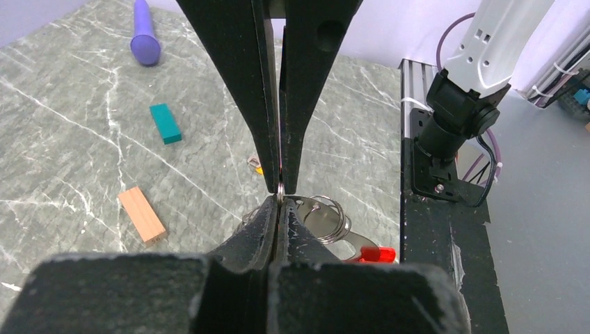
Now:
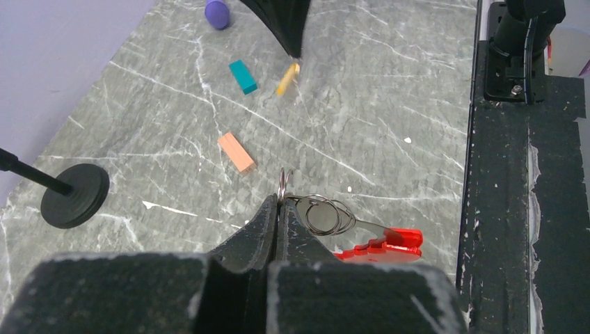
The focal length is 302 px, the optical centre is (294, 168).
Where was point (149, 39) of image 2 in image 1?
[46, 52]
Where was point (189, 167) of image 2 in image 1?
[67, 226]
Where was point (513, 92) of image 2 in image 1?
[437, 190]
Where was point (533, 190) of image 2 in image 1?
[460, 290]
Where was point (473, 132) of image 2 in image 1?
[404, 224]
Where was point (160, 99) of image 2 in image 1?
[42, 127]
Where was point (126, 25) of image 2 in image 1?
[14, 27]
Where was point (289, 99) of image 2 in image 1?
[218, 160]
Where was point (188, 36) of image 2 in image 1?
[101, 62]
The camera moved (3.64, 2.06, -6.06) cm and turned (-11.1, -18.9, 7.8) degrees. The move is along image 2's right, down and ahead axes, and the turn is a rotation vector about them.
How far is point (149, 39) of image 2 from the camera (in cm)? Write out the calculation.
In image 1: (46, 52)
Lens distortion: small
With the camera's turn undone = (46, 52) rotated by (11.1, 18.9, -7.8) degrees = (155, 35)
Parallax in x = 155 - 149 = 6 px, too small to triangulate
Depth by eye ≈ 65.9 cm
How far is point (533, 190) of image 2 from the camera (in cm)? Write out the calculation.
In image 1: (460, 290)
Lens distortion: small
With the camera's turn undone = (460, 290) rotated by (11.1, 18.9, -7.8) degrees = (625, 215)
Parallax in x = 625 - 533 = 92 px
Pixels from centre = 625 - 294 = 331 px
Depth = (focal length · move right - pixels from centre · move ahead) / parallax = (302 · 3.64 - 331 · (-6.06)) / 92 = (1099.28 - (-2005.86)) / 92 = 3105.14 / 92 = 33.8 cm
